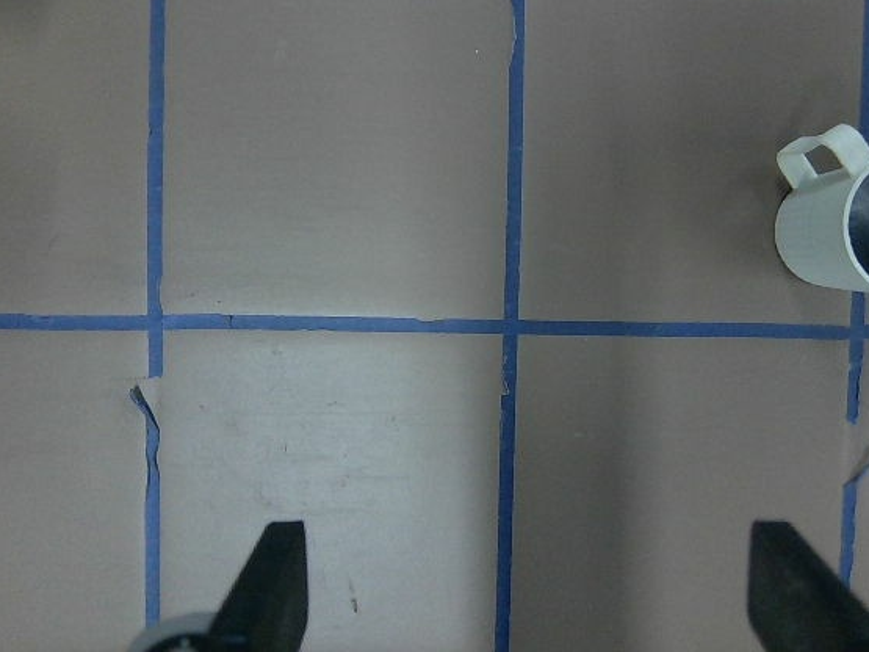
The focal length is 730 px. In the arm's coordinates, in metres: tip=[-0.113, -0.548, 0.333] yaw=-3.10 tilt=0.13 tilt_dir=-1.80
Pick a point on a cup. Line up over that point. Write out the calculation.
Cup: at (863, 221)
Going straight down, the gripper lands at: (472, 369)
Gap right in the picture ≈ 0.271 m
Gap up in the picture ≈ 0.097 m
Picture right, in the arm's axes = (cos(yaw), sin(yaw)) = (cos(-3.10), sin(-3.10)) = (-0.999, -0.042)
Picture up, in the arm's axes = (-sin(yaw), cos(yaw)) = (0.042, -0.999)
Move = gap right × picture right + gap up × picture up = 0.271 × (-0.999, -0.042) + 0.097 × (0.042, -0.999) = (-0.267, -0.108) m
Goal = tip + move = (-0.113, -0.548) + (-0.267, -0.108) = (-0.380, -0.656) m
Length of the move = √((-0.267)² + (-0.108)²) = 0.288 m
Lined up already (within 0.02 m)? 0.288 ≥ 0.02, so no
